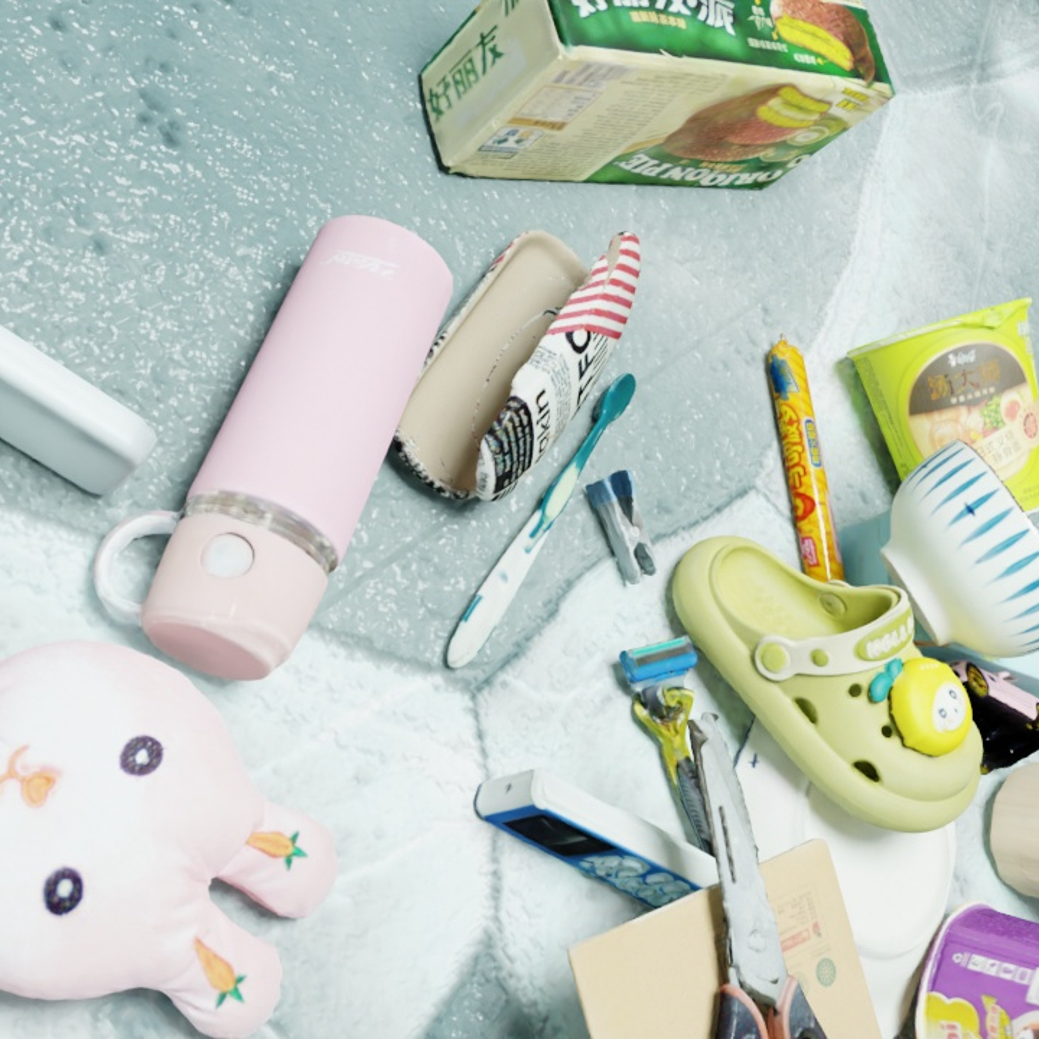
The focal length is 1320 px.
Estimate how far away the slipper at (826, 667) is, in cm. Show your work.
Opposite edges: (711, 537), (953, 821)
Real size across the line of sight ≈ 18.6 cm
Apparent size = √((953 - 711)² + (821 - 537)²) = 373 px
Distance from the camera = focal length × real size / apparent size = 1320 × 18.6 / 373 = 65.8 cm
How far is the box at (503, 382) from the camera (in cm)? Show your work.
Opposite edges: (624, 232), (433, 490)
Real size across the line of sight ≈ 15.4 cm
Apparent size = √((624 - 433)² + (490 - 232)²) = 321 px
Distance from the camera = focal length × real size / apparent size = 1320 × 15.4 / 321 = 63.3 cm
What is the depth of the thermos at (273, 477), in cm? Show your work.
Opposite edges: (436, 252), (159, 649)
Real size across the line of sight ≈ 20.0 cm
Apparent size = √((436 - 159)² + (649 - 252)²) = 484 px
Distance from the camera = focal length × real size / apparent size = 1320 × 20.0 / 484 = 54.5 cm
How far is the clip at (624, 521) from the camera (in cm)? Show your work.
Opposite edges: (605, 478), (637, 583)
Real size across the line of sight ≈ 5.5 cm
Apparent size = √((637 - 605)² + (583 - 478)²) = 110 px
Distance from the camera = focal length × real size / apparent size = 1320 × 5.5 / 110 = 66.0 cm
